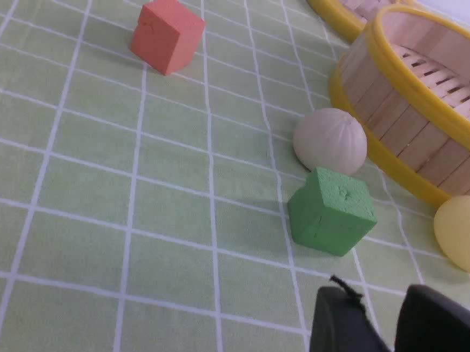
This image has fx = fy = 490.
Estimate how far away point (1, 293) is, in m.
0.198
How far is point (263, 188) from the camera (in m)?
0.306
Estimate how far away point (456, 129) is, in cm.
33.4
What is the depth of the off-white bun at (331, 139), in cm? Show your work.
Real size ≈ 5.0 cm
Edges: (292, 135), (366, 144)
Apparent size = sqrt((366 - 292)^2 + (144 - 135)^2) = 75 px
Distance = focal length * real size / apparent size = 490 * 5.0 / 75 = 32.7 cm
